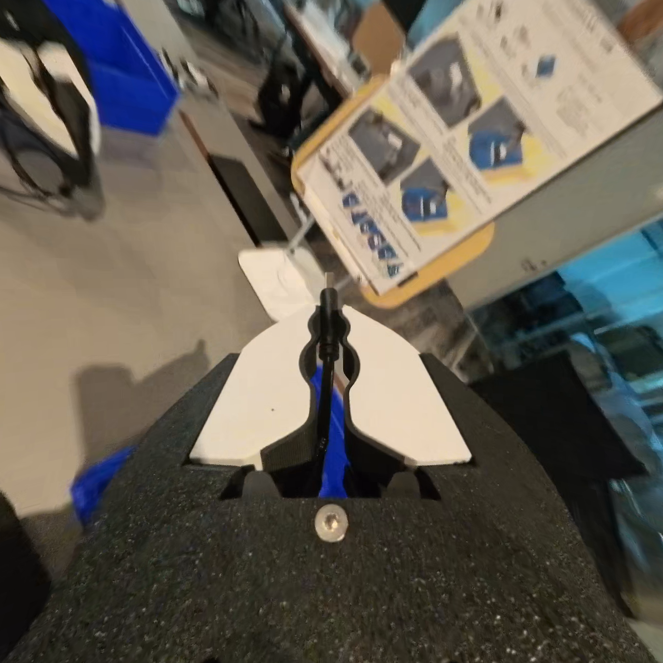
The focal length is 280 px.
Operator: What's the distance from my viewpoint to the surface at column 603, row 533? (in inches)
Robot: Roughly 108 inches.
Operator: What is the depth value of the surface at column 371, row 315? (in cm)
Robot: Roughly 212 centimetres.
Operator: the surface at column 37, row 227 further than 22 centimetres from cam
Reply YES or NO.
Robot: YES.
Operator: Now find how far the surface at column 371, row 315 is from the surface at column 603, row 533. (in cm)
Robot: Roughly 325 centimetres.
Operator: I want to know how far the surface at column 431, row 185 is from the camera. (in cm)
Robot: Roughly 45 centimetres.
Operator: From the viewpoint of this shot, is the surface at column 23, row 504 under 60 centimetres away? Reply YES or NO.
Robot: YES.
